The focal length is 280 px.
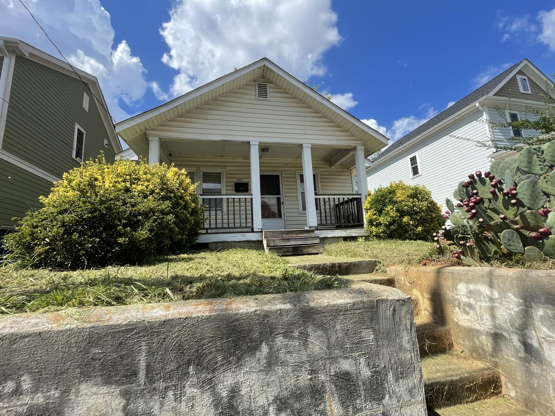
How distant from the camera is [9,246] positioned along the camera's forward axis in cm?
346

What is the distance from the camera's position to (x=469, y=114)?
12.7 m

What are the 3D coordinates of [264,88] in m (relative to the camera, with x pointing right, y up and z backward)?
(-0.40, 3.59, -8.30)

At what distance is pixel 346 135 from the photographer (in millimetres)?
8420

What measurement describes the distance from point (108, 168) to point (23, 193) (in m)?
5.54

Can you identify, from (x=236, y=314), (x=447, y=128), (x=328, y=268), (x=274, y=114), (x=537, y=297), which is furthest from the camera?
(x=447, y=128)

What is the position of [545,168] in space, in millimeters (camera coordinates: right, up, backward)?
(2490, 367, -2547)

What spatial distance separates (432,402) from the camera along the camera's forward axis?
6.14 feet

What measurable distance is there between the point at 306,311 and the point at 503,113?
9.03 meters

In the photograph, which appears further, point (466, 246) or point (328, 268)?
point (328, 268)

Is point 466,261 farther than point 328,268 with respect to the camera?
No

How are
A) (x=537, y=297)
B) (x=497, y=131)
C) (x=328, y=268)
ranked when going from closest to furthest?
(x=537, y=297), (x=328, y=268), (x=497, y=131)

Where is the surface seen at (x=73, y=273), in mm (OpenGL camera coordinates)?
(-2041, -654, -2804)

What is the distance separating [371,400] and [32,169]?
11.1 meters

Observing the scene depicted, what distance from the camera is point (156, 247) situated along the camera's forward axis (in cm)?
448

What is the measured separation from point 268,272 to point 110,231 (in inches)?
104

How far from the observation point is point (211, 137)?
297 inches

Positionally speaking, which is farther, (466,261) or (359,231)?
(359,231)

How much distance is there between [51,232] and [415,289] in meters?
4.33

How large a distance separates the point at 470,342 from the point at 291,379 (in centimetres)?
190

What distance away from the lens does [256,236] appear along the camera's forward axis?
701 cm

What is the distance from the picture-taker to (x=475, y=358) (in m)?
2.22

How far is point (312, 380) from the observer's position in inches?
48.8
